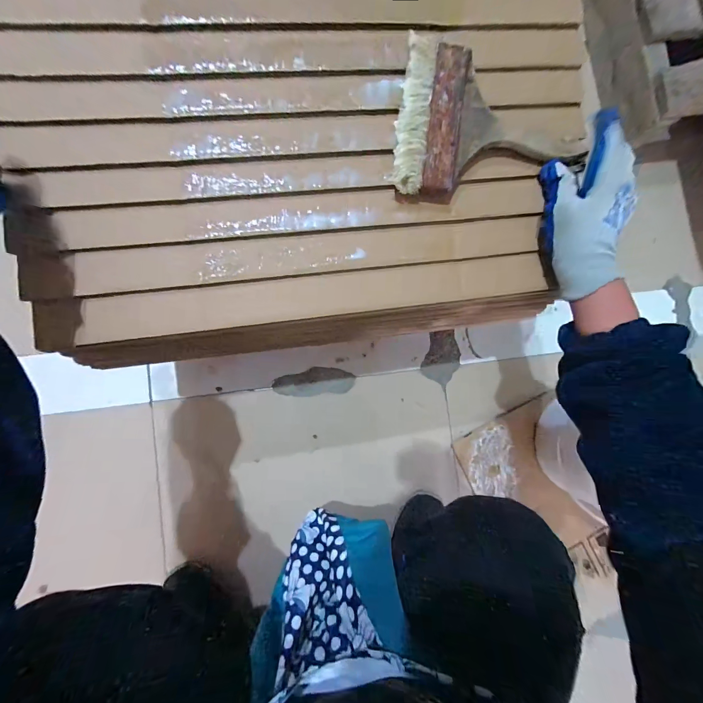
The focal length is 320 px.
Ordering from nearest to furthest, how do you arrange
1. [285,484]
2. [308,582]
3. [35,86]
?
[35,86]
[308,582]
[285,484]

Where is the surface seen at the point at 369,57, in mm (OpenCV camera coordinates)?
(17, -277, 306)

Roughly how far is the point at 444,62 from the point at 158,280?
0.34 meters

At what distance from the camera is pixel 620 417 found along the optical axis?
292mm

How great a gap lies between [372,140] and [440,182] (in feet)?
0.26

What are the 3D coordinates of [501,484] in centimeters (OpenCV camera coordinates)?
(26.2, 23.3, 56.9)

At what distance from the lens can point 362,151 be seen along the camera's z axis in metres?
0.32

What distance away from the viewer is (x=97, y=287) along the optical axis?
0.30 meters

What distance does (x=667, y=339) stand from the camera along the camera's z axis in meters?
0.28

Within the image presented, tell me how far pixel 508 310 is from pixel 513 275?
0.171 feet

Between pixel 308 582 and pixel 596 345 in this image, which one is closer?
pixel 596 345

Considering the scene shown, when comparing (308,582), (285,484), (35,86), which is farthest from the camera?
(285,484)

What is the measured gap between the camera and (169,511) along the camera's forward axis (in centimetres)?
52.4

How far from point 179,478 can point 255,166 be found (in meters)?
0.48

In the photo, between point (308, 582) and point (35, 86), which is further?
point (308, 582)

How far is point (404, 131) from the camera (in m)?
0.30

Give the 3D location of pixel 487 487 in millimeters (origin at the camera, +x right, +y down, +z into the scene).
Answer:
(239, 239, 569)

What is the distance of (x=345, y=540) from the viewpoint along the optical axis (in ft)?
1.20

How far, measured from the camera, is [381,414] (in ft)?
1.88

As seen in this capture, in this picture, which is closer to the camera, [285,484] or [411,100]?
[411,100]

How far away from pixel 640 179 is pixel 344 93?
2.382ft

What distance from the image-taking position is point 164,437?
0.53 m

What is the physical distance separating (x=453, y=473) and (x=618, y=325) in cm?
36.7
